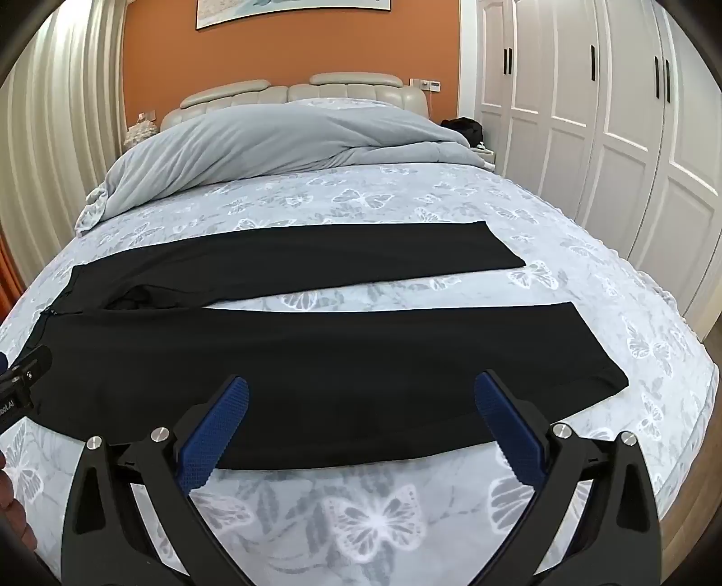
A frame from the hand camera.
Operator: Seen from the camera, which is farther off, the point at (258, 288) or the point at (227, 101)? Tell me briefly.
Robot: That's the point at (227, 101).
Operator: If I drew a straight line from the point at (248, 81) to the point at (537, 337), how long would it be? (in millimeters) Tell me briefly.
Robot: I'd say 2119 millimetres.
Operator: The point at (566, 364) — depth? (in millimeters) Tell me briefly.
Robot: Around 240 millimetres.
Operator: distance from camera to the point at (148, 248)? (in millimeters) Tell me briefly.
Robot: Roughly 458 millimetres.
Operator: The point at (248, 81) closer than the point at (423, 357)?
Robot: No.
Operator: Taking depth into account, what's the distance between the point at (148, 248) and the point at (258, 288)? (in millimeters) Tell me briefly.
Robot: That's roughly 350 millimetres.
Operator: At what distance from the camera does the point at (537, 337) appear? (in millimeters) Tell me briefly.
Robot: About 274 millimetres from the camera.
